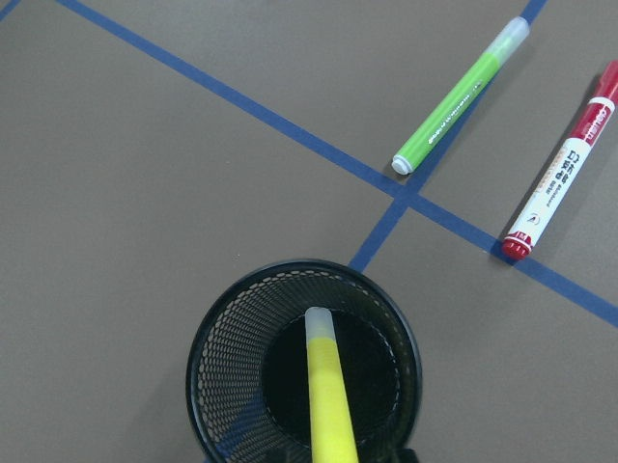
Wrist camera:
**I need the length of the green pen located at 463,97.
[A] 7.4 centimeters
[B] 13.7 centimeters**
B

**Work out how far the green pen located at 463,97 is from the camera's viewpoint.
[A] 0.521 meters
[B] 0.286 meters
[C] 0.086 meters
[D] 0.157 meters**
B

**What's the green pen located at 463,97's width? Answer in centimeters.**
1.6 centimeters

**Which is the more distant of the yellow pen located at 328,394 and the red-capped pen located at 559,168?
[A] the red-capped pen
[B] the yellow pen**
A

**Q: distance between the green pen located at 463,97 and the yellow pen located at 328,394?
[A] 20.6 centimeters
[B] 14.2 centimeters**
A

